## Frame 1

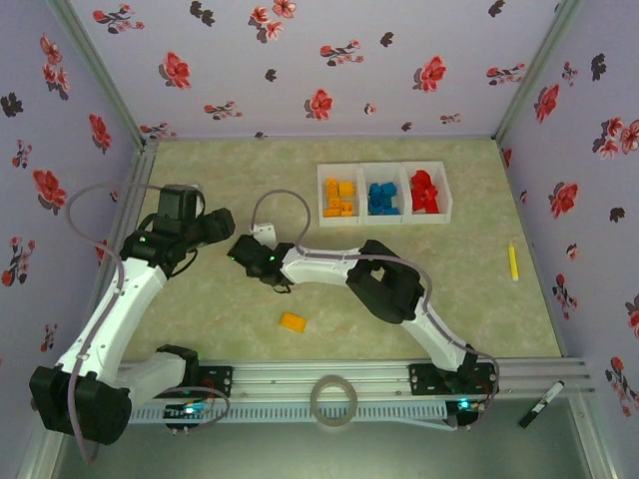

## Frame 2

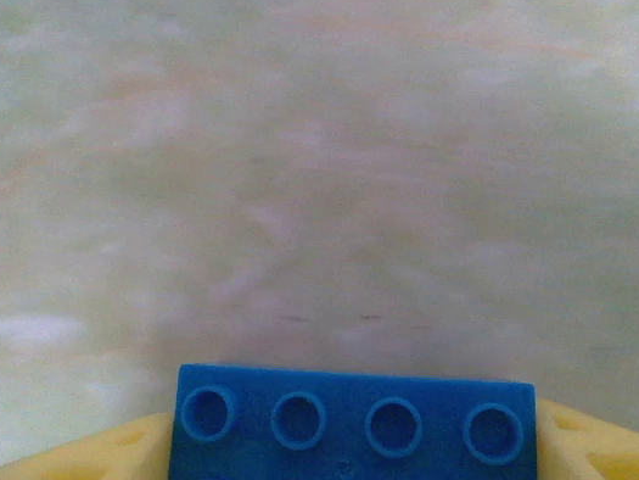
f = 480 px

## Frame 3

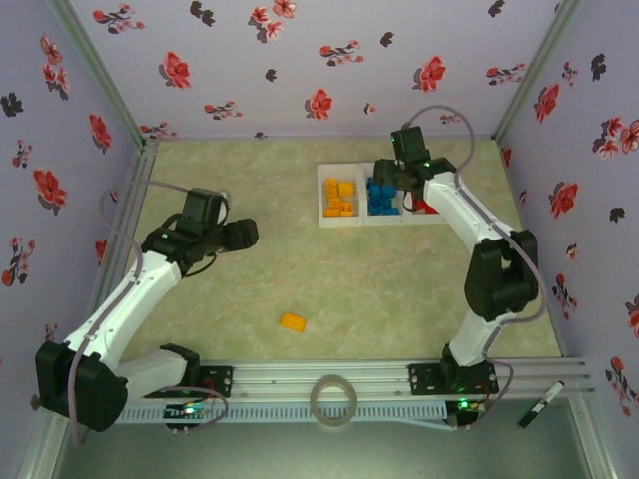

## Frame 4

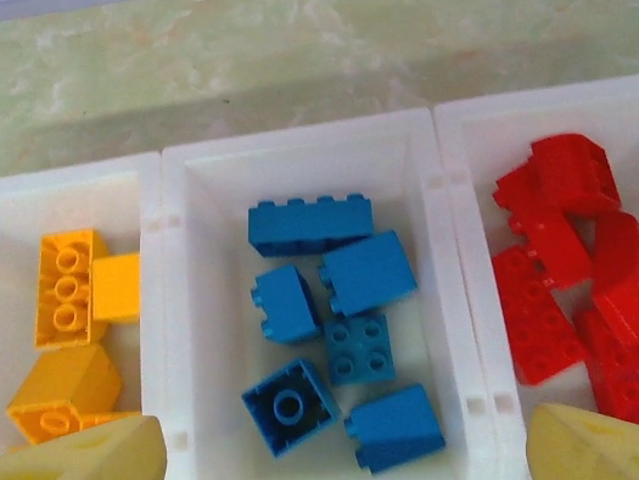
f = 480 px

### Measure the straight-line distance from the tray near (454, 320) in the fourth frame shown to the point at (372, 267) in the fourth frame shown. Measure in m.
0.062

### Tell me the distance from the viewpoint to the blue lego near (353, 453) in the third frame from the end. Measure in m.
0.079

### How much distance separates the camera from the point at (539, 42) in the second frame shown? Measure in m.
0.117

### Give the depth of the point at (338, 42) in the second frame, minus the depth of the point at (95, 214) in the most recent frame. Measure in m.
-0.128

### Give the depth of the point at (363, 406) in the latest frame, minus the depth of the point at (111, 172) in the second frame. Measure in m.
0.108

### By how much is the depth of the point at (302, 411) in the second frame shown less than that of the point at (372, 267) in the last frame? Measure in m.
0.150

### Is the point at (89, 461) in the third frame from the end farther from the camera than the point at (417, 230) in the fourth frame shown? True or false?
false

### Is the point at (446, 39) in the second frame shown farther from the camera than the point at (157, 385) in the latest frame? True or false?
false

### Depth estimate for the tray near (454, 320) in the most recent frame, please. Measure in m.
0.179

